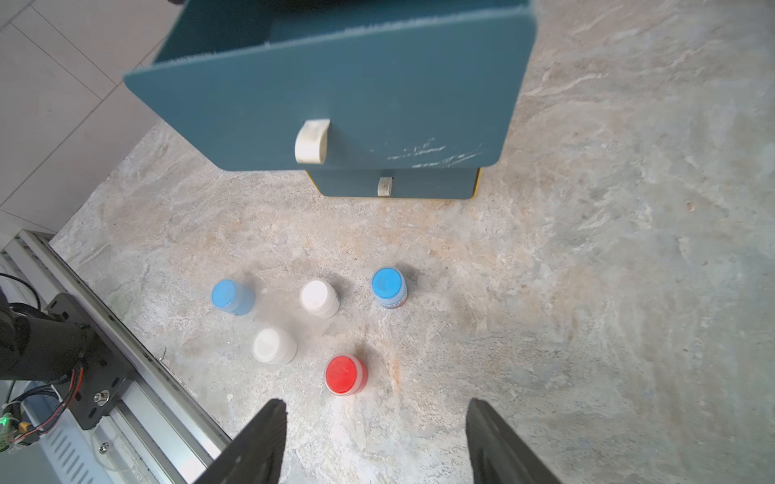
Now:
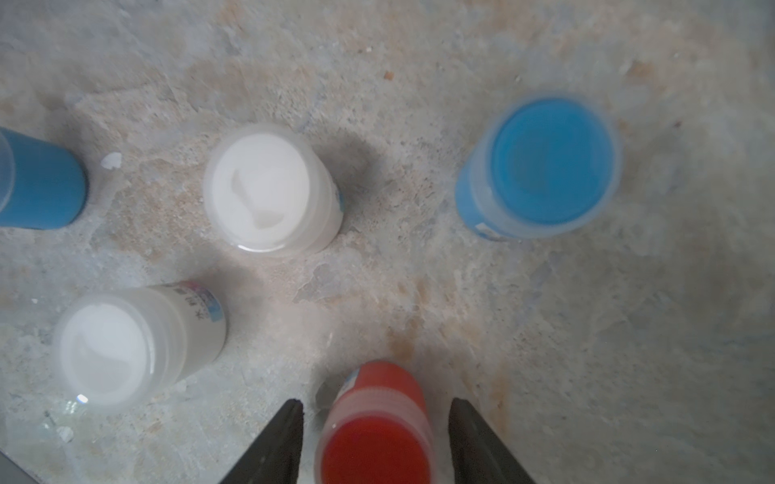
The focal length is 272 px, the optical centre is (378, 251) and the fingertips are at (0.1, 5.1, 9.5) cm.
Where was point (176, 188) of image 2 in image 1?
[284, 298]
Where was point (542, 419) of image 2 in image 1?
[412, 375]
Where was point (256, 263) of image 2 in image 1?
[309, 323]
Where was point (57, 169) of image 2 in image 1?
[246, 294]
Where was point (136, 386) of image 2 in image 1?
[274, 353]
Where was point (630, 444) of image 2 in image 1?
[446, 384]
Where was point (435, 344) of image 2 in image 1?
[372, 348]
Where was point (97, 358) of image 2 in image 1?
[264, 345]
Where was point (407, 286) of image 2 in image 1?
[361, 327]
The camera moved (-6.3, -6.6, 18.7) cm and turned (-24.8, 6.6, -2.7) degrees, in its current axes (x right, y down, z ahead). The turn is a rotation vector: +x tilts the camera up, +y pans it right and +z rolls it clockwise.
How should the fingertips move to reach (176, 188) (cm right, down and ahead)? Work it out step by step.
In image 1: (284, 298)
Lens distortion: small
Corrected for the turn = (284, 298) rotated by (24.8, -6.6, 2.7) degrees = (245, 172)
Shift in x = 245 - 176 = 69 px
Pixels from centre = 245 - 378 = -133 px
Depth = (focal length · move right - pixels from centre · move ahead) / shift = (272 · (-6.3) - (-133) · 18.7) / 69 = (-1713.6 - (-2487.1)) / 69 = 773.5 / 69 = 11.2 cm
Right of the camera = (x - centre x) · depth / focal length = (176 - 378) · 11.2 / 272 = -8.3 cm
Down from the camera = (y - centre y) · depth / focal length = (188 - 251) · 11.2 / 272 = -2.6 cm
From the fingertips = (right, down, depth) - fingertips = (-8.3, -2.6, 11.2) - (0.1, 5.1, 9.5) = (-8.4, -7.7, 1.7) cm
Between the fingers? no
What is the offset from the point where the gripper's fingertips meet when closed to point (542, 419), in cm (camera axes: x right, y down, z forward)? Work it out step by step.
In image 1: (412, 375)
Lens distortion: small
Corrected for the turn = (412, 375) rotated by (24.8, -6.6, 2.7) degrees = (376, 250)
Shift in y = 250 - 419 = -169 px
Pixels from centre = 250 - 251 = -1 px
Depth = (focal length · move down - pixels from centre · move ahead) / shift = (272 · (-6.6) - (-1) · 18.7) / (-169) = (-1795.2 - (-18.7)) / (-169) = -1776.5 / (-169) = 10.5 cm
Right of the camera ≈ 6.4 cm
Down from the camera ≈ 6.0 cm
From the fingertips = (right, down, depth) - fingertips = (6.4, 6.0, 10.5) - (0.1, 5.1, 9.5) = (6.3, 0.9, 1.0) cm
Between the fingers? no
